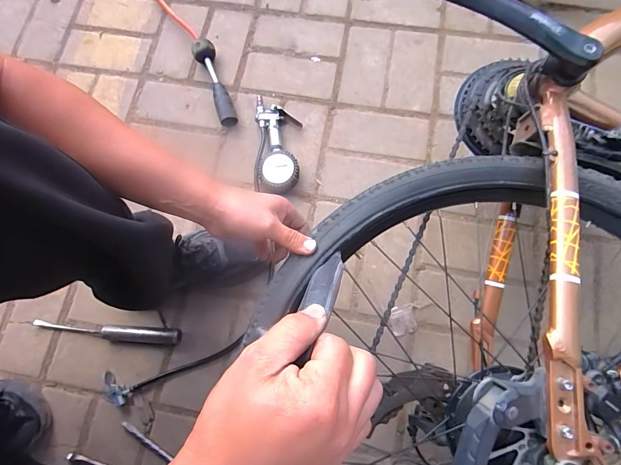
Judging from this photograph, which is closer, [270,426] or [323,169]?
[270,426]

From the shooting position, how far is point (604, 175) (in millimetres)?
399

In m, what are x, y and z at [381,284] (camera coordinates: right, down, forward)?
(0.122, 0.090, 0.585)

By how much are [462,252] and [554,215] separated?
25.2 cm

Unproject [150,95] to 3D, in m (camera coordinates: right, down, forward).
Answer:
(-0.328, -0.283, 0.702)

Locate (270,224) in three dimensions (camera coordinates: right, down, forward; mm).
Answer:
(-42, -9, 359)

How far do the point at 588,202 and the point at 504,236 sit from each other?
97mm

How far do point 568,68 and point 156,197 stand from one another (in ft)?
1.603

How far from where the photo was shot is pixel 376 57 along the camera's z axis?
0.702 metres

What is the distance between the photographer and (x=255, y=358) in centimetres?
19.1

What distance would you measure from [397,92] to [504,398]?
1.897ft

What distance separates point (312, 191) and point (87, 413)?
531 mm

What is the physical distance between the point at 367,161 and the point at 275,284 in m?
0.365

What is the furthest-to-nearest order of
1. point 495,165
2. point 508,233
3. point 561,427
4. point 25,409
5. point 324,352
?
point 25,409 > point 508,233 > point 495,165 > point 561,427 > point 324,352

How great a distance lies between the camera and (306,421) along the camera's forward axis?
16.9 cm

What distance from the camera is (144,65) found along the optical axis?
0.711 metres

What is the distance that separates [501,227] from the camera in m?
0.461

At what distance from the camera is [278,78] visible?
0.703 m

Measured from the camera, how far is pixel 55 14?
0.753 metres

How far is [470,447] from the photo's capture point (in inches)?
11.24

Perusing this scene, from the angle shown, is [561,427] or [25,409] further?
[25,409]

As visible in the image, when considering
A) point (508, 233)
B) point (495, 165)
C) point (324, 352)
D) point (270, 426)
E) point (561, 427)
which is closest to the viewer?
point (270, 426)

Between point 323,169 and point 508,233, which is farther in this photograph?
point 323,169
